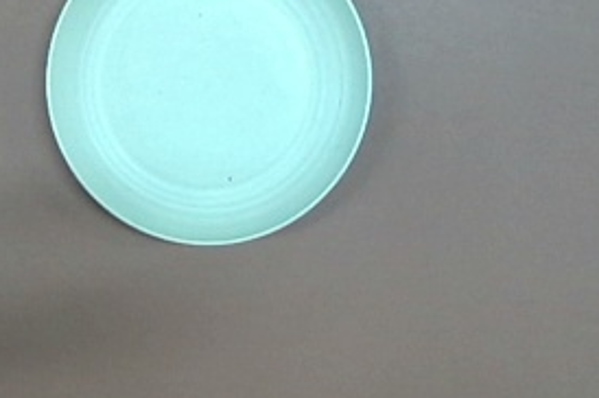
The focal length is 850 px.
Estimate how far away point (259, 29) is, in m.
0.60
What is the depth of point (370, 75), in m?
0.59
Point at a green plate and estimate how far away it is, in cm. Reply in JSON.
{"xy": [210, 79], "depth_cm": 60.7}
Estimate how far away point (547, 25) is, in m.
0.60
